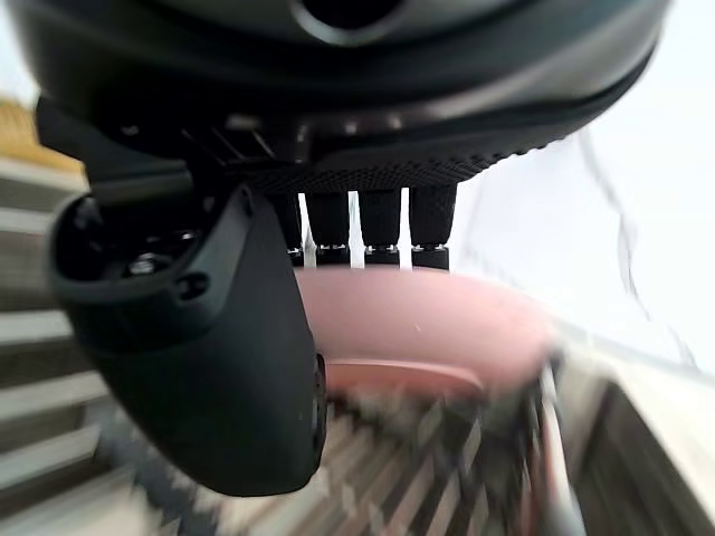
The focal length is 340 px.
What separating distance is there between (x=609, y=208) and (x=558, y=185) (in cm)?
5.5

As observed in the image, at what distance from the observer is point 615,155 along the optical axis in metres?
0.351

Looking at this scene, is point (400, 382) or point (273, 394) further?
point (400, 382)

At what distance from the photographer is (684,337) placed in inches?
12.73

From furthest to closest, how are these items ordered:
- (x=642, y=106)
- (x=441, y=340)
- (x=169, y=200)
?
(x=642, y=106), (x=441, y=340), (x=169, y=200)

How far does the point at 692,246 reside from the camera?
322 millimetres

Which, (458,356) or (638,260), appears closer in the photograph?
(458,356)

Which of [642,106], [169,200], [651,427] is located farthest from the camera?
[642,106]

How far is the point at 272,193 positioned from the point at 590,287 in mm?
390

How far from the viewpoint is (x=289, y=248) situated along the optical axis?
109 millimetres

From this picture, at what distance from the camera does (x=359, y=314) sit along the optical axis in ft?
0.321

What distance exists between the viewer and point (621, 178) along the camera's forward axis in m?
0.348

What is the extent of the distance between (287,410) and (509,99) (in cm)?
6.8

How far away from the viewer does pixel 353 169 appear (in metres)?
0.069

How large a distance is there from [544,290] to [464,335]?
33.3 centimetres

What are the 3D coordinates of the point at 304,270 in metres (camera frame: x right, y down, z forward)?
(-0.018, -0.001, 0.104)

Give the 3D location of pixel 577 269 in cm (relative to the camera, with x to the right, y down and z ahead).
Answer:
(23.2, -0.5, 36.7)

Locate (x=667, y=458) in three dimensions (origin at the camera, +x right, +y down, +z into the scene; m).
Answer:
(0.117, 0.071, 0.127)

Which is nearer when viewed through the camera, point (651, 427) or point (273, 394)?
point (273, 394)

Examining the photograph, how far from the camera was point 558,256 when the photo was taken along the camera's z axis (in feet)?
1.232

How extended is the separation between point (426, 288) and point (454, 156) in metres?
0.045

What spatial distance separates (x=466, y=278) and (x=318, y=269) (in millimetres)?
45

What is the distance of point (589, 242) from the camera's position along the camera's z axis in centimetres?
36.2
